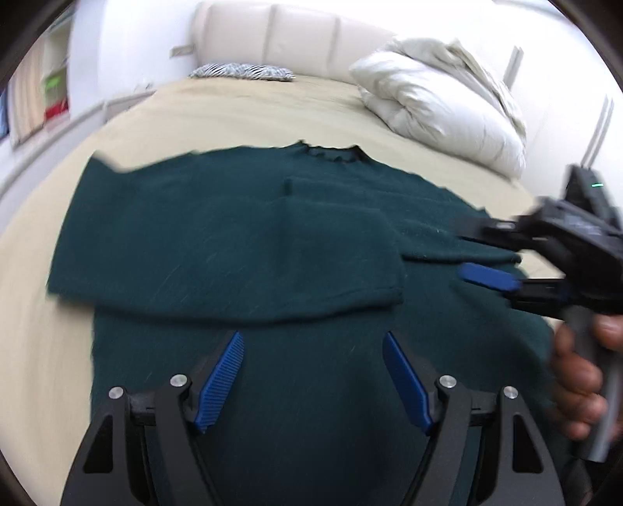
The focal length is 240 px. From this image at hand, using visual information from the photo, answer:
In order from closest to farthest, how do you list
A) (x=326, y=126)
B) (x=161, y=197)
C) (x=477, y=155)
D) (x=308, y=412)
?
(x=308, y=412) → (x=161, y=197) → (x=326, y=126) → (x=477, y=155)

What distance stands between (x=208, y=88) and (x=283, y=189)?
0.708m

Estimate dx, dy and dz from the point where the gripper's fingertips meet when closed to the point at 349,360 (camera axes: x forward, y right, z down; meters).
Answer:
(0.006, 0.023, 0.018)

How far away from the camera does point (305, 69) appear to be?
3.853 feet

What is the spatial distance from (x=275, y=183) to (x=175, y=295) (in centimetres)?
15.5

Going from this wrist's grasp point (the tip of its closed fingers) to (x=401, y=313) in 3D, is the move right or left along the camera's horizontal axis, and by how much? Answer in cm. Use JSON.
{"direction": "right", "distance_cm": 6.7}

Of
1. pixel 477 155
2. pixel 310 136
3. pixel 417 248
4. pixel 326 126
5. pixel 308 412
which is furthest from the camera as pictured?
pixel 477 155

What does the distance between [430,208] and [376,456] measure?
29.0 centimetres

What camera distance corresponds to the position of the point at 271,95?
612mm

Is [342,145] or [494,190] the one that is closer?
[342,145]

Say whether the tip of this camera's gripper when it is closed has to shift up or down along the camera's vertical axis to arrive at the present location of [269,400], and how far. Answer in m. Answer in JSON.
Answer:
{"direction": "down", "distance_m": 0.032}

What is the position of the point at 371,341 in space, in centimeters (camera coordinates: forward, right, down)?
(14.7, 3.9, 4.5)

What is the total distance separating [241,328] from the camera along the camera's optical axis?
133mm

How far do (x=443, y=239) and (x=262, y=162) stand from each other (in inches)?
9.05

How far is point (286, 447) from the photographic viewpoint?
0.316 feet

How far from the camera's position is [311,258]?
0.181 metres

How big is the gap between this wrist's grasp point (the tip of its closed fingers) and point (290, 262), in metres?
0.062

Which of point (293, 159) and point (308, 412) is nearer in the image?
point (308, 412)

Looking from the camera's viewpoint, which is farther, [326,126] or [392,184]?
[326,126]

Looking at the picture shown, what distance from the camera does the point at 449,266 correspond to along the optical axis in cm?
21.7

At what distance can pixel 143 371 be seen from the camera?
9.9cm

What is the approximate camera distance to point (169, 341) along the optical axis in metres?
0.115

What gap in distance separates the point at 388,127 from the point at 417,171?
345 mm

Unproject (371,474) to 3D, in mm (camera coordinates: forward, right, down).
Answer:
(93, 33, 110)

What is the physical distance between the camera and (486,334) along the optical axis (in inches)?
6.66

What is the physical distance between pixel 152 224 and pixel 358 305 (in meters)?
0.174

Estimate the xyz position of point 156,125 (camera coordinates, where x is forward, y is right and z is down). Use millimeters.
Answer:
(331, -305, -289)
